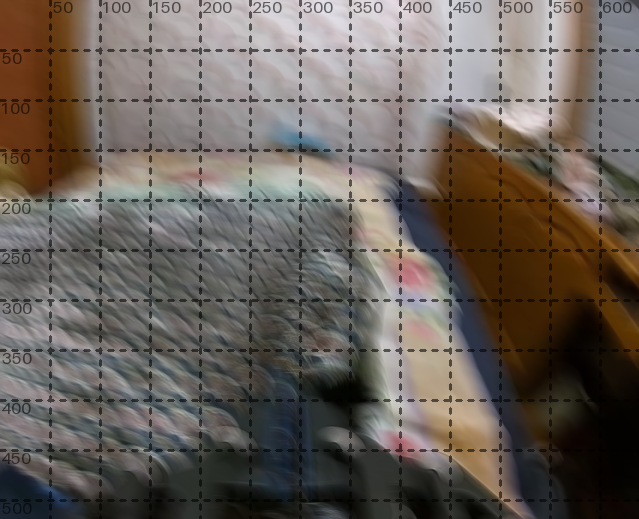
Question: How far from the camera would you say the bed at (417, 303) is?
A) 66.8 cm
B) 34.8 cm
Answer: A

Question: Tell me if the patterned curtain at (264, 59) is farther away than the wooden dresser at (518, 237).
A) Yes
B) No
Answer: A

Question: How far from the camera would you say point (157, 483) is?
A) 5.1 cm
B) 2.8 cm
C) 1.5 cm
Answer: A

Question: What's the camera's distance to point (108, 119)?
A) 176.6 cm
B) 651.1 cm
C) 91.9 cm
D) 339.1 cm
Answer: A

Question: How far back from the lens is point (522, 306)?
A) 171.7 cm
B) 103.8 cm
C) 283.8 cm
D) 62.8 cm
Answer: B

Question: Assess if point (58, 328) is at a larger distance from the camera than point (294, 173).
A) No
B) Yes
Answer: A

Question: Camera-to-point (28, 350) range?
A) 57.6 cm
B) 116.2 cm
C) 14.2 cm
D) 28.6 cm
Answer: C

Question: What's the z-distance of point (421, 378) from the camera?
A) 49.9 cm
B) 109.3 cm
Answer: A

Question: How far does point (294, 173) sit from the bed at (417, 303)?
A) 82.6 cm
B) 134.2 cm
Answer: A

